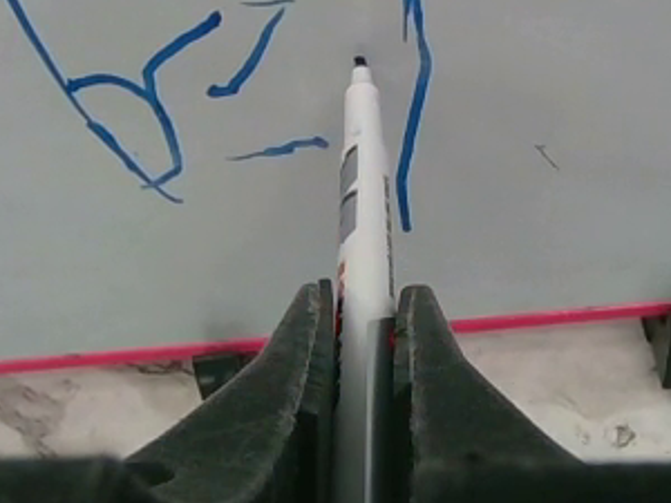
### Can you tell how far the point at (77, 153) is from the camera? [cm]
~22.5 cm

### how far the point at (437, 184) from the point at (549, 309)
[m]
~0.063 m

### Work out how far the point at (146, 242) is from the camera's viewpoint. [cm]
~24.8 cm

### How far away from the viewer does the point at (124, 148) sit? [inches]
~8.8 in

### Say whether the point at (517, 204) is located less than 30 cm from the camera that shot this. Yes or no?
Yes

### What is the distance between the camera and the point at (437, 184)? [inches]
~9.0 in

